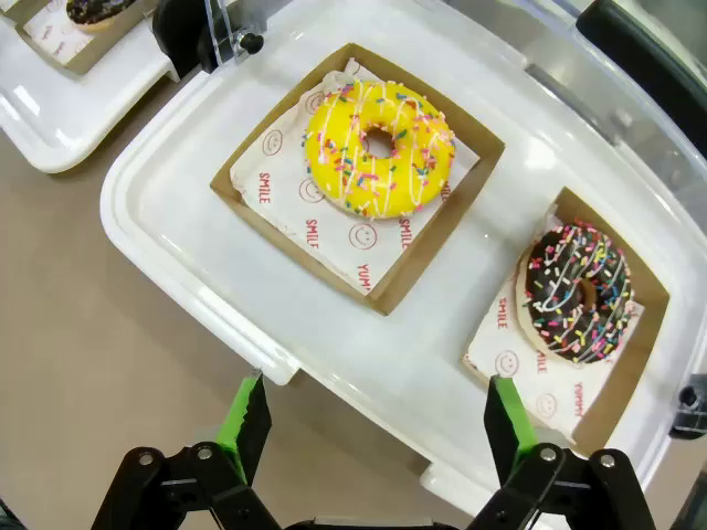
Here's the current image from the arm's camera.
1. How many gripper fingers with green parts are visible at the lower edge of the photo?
Two
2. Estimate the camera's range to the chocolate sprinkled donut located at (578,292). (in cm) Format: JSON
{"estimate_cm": 22}
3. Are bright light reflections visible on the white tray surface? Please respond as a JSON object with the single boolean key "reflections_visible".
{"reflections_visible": true}
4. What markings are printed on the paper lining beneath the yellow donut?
Red smiley faces and words
